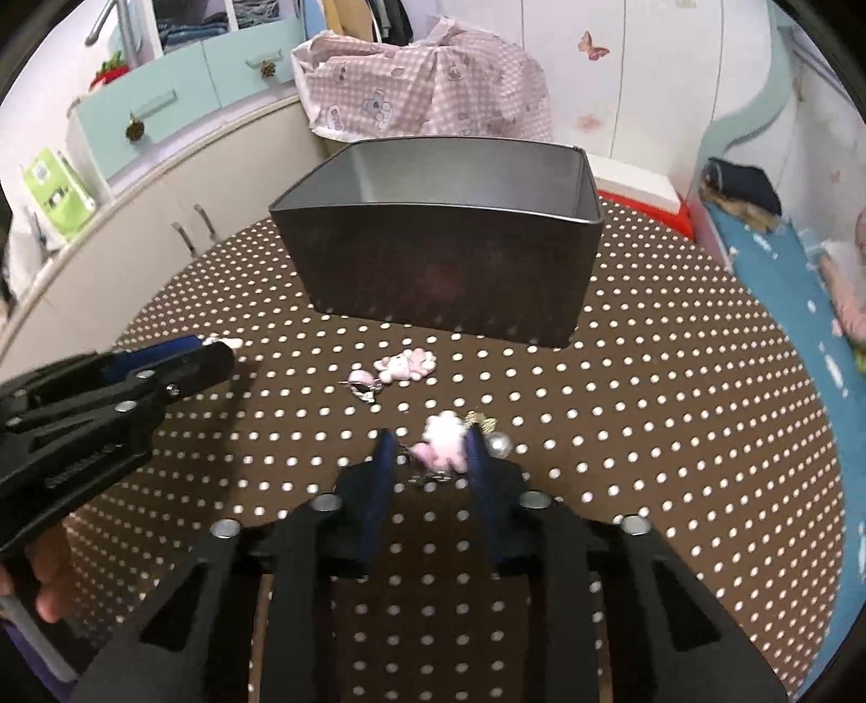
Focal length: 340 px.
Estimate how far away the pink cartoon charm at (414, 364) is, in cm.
15.3
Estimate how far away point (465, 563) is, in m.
0.101
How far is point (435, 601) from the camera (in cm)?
9.4
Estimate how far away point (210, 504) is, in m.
0.121
